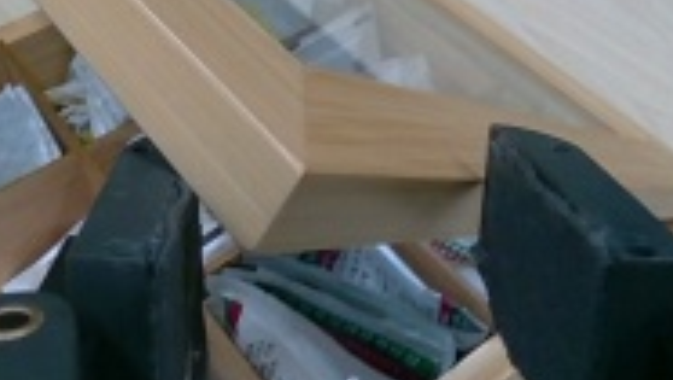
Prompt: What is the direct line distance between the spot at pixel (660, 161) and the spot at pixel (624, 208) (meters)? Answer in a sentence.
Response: The spot at pixel (624, 208) lies at a distance from the spot at pixel (660, 161) of about 0.185 meters.

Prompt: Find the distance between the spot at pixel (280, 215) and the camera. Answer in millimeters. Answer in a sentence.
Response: The spot at pixel (280, 215) has a depth from the camera of 82 millimeters.

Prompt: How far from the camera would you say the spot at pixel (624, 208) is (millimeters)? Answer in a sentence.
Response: Along the camera's viewing axis, the spot at pixel (624, 208) is 80 millimeters out.

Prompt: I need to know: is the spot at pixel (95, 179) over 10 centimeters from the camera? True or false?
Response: true

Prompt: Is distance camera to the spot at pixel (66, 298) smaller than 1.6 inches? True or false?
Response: false

